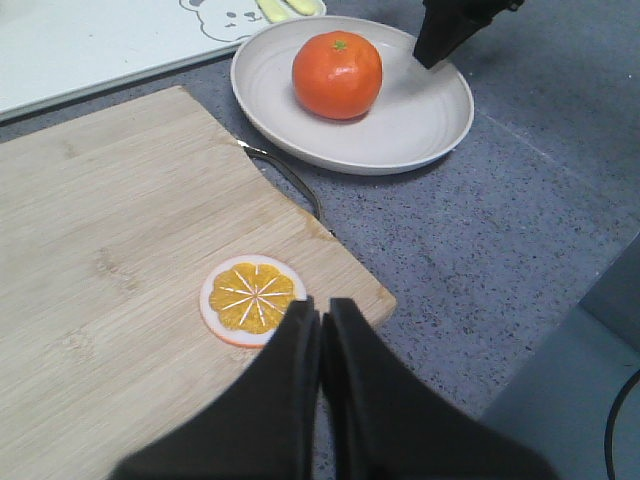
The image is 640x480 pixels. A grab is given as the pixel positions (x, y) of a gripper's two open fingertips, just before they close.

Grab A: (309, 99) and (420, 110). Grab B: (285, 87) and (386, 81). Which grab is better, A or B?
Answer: B

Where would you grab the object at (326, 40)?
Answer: [[280, 70], [390, 94]]

